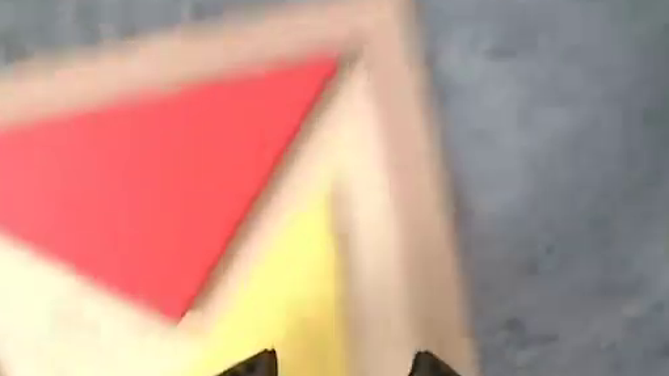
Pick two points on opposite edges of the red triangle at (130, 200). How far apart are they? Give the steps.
Actual size ≈ 4.3 cm
Endpoints: (109, 107), (155, 309)
Size in the image = √((155 - 109)² + (309 - 107)²) = 207 px
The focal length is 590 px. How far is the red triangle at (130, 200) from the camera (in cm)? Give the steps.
Distance from the camera = focal length · actual size / size in the image = 590 · 4.3 / 207 = 12.3 cm
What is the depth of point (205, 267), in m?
0.127
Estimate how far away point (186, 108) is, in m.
0.119
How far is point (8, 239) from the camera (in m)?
0.123
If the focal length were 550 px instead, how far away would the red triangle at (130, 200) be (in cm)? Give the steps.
Distance from the camera = focal length · actual size / size in the image = 550 · 4.3 / 207 = 11.4 cm
